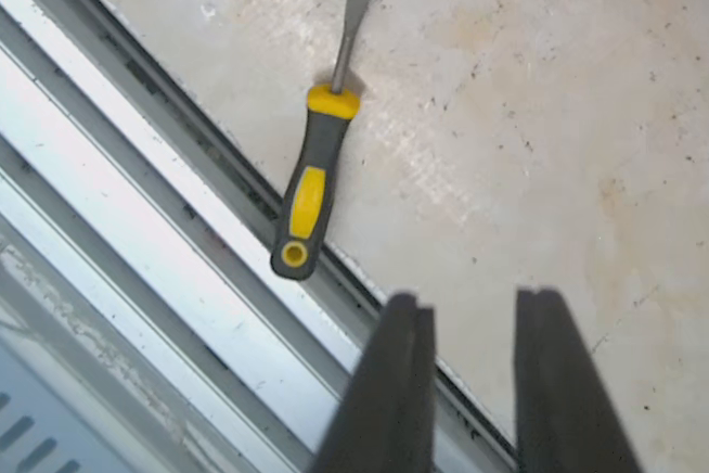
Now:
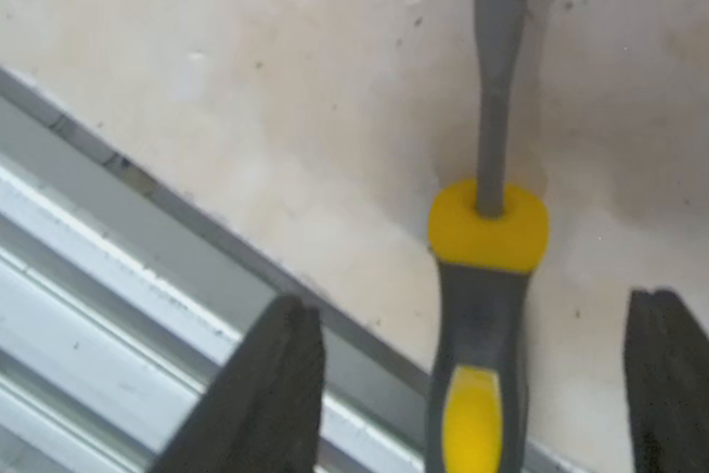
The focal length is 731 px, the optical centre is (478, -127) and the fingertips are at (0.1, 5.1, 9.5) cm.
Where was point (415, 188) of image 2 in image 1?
[299, 83]
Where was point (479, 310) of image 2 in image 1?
[323, 136]
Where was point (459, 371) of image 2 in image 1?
[307, 169]
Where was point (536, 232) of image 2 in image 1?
[354, 106]
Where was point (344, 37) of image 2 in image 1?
[282, 7]
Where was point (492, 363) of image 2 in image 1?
[324, 165]
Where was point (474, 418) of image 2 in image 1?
[310, 193]
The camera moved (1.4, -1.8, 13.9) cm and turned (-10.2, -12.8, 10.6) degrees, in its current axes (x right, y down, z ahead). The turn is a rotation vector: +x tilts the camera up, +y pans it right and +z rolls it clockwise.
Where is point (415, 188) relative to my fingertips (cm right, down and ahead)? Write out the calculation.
Same point in image 1: (299, 83)
Lens distortion: small
With the camera's turn undone = (299, 83) rotated by (10.2, 12.8, -10.6) degrees = (496, -43)
Disparity in y = -43 - 188 = -231 px
Pixels from centre = -43 - (-127) = 84 px
Depth = (focal length · move down - pixels from centre · move ahead) / disparity = (731 · (-1.8) - 84 · 13.9) / (-231) = (-1315.8 - 1167.6) / (-231) = -2483.4 / (-231) = 10.8 cm
Right of the camera ≈ -0.9 cm
Down from the camera ≈ 4.3 cm
Offset = (right, down, depth) - fingertips = (-0.9, 4.3, 10.8) - (0.1, 5.1, 9.5) = (-1.0, -0.8, 1.3) cm
Between the fingers? maybe
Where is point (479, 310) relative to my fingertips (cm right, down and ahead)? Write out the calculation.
Same point in image 1: (323, 136)
Lens distortion: small
With the camera's turn undone = (323, 136) rotated by (10.2, 12.8, -10.6) degrees = (527, 2)
Disparity in y = 2 - 310 = -308 px
Pixels from centre = 2 - (-127) = 129 px
Depth = (focal length · move down - pixels from centre · move ahead) / disparity = (731 · (-1.8) - 129 · 13.9) / (-308) = (-1315.8 - 1793.1) / (-308) = -3108.9 / (-308) = 10.1 cm
Right of the camera ≈ 0.0 cm
Down from the camera ≈ 5.6 cm
Offset = (right, down, depth) - fingertips = (0.0, 5.6, 10.1) - (0.1, 5.1, 9.5) = (-0.1, 0.5, 0.6) cm
Between the fingers? yes
